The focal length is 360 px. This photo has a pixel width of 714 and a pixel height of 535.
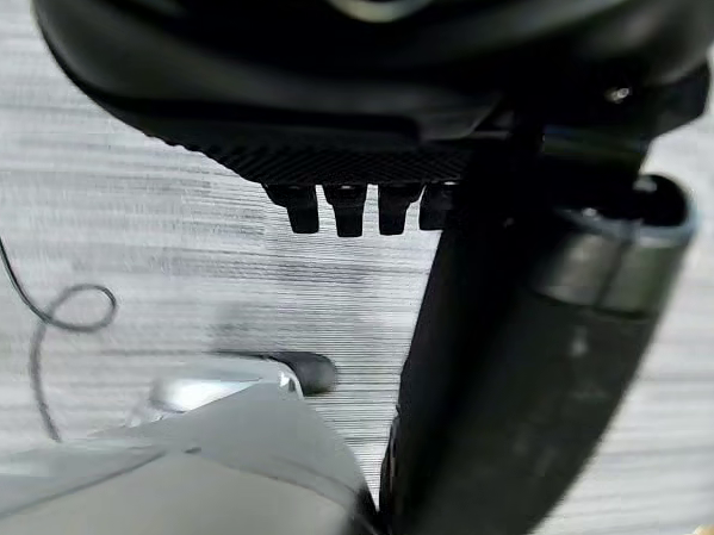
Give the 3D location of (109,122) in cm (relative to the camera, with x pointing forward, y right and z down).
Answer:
(59.5, -38.7, -22.7)

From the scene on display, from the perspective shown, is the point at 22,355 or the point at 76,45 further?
the point at 22,355

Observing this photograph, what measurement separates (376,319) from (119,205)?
44.0 centimetres

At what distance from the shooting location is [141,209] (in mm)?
582

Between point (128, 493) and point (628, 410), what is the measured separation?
2.791ft

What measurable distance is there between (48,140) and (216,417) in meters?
0.637

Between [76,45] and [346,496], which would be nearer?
[76,45]

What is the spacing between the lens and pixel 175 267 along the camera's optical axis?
57.6 centimetres

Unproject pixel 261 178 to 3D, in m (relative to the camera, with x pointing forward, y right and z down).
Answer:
(0.087, -0.022, -0.021)

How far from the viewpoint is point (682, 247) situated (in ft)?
0.149

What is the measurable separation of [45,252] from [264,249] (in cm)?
31.1

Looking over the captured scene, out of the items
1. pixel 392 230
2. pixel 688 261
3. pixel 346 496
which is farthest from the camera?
pixel 688 261

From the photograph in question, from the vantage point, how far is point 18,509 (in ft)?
0.309

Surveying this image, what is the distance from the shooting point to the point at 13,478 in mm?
111

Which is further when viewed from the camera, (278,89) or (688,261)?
(688,261)

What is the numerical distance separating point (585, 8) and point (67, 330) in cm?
69.0

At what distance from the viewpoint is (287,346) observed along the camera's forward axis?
58.3cm

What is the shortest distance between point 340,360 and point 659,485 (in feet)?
2.215

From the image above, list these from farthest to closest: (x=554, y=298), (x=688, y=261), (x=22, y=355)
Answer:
(x=688, y=261) → (x=22, y=355) → (x=554, y=298)

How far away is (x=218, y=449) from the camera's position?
13.1 cm

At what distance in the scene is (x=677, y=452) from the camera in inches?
26.63

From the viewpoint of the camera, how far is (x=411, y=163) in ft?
0.235

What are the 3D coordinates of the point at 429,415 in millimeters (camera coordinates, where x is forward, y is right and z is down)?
(61, 13, 26)
